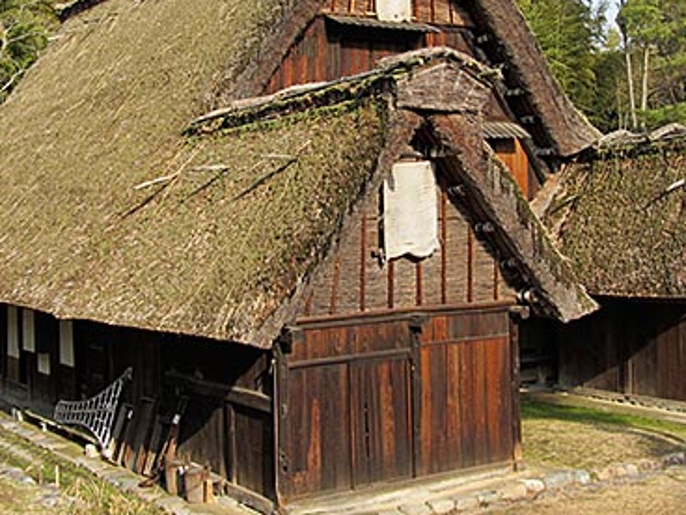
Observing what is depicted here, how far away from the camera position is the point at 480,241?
11263mm

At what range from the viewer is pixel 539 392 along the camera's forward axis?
59.7 feet

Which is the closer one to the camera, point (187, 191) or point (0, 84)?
point (187, 191)

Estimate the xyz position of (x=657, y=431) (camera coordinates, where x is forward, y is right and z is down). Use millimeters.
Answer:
(14609, 4480, 2473)

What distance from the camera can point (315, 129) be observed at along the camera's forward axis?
1051cm

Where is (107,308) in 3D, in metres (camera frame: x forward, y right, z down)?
(10.97, -2.52, 0.54)

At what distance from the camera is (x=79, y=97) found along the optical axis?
18329 millimetres

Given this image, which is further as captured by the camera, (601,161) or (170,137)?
(601,161)

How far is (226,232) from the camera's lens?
34.1 feet

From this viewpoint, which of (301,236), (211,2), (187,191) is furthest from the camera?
(211,2)

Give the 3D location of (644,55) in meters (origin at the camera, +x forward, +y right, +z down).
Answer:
(40.98, 12.38, -8.30)

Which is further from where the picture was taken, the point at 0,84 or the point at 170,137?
the point at 0,84

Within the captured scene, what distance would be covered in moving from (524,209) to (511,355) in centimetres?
178

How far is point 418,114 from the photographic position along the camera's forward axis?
9.85 m

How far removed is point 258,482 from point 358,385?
140 centimetres

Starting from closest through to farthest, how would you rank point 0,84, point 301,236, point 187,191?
point 301,236 < point 187,191 < point 0,84

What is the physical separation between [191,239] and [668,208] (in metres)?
8.75

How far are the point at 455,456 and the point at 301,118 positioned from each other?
407 cm

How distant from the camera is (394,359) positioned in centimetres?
1078

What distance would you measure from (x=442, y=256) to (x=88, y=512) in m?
4.59

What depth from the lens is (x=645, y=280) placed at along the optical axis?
15.6m

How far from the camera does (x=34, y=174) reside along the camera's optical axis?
54.3 feet

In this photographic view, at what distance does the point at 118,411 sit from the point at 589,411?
24.7 ft
